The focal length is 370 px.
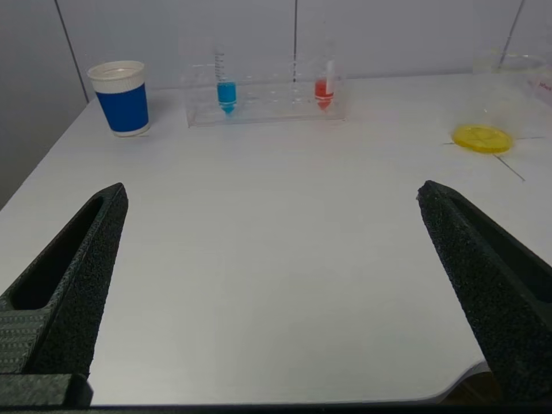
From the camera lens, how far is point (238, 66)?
690 millimetres

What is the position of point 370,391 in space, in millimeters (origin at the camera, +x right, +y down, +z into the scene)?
(61, 121, 248)

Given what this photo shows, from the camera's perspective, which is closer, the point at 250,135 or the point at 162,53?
the point at 250,135

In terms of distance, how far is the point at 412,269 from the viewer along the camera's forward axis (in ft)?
1.085

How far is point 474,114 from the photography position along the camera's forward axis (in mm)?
560

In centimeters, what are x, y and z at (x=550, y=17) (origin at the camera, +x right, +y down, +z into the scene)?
(48.3, -33.5, 68.6)

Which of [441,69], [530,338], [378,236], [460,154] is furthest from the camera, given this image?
[441,69]

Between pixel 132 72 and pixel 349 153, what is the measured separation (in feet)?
1.020

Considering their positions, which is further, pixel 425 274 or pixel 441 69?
pixel 441 69

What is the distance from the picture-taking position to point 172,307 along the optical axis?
0.298 metres

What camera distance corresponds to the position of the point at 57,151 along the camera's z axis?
0.503 meters

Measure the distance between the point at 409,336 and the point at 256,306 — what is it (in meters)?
0.116

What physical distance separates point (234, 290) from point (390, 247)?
0.149 metres

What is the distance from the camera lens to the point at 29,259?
34.1 cm

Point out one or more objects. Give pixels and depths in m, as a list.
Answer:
- blue tube [227, 95]: 0.550 m

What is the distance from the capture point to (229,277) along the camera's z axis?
32.4 cm

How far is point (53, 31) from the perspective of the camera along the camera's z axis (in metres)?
0.618

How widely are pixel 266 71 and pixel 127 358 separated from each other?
57.9 centimetres
